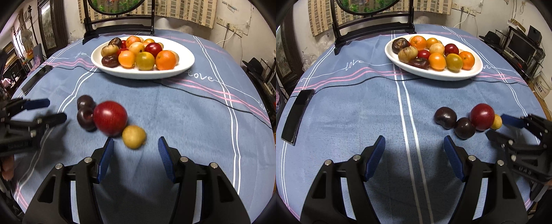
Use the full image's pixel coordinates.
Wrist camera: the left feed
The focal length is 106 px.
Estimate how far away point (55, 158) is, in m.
0.11
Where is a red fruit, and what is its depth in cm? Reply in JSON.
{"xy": [110, 118], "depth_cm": 10.9}
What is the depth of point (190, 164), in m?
0.07
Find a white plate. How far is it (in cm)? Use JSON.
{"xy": [186, 58], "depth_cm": 21.5}
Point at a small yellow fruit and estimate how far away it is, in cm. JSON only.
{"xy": [134, 136], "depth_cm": 10.9}
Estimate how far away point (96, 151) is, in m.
0.09
